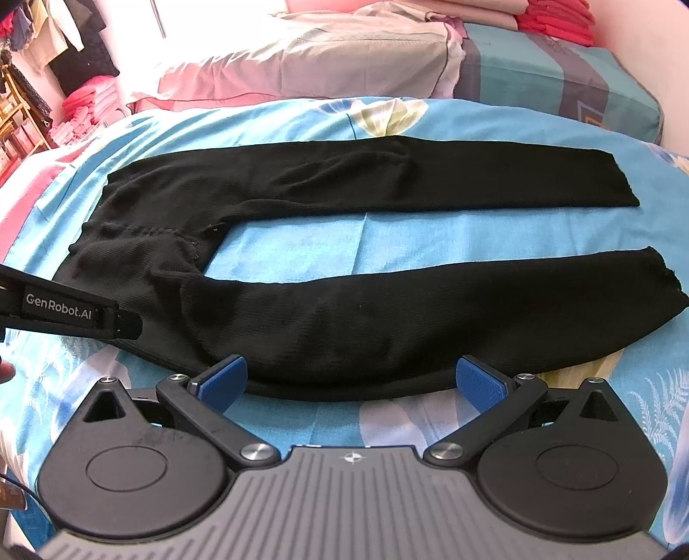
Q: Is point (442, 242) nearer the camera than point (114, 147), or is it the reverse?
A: Point (442, 242).
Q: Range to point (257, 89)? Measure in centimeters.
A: 84.4 cm.
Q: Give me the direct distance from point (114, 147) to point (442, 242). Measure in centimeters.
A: 65.1 cm.
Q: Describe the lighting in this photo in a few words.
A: Bright, with an overexposed background
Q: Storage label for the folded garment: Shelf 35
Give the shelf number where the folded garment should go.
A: Shelf 35
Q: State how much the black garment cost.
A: I can't tell the garment's price from the photo.
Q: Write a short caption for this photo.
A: Black pants laid out on a bed
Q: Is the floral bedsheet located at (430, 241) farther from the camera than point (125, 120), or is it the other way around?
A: Point (125, 120).
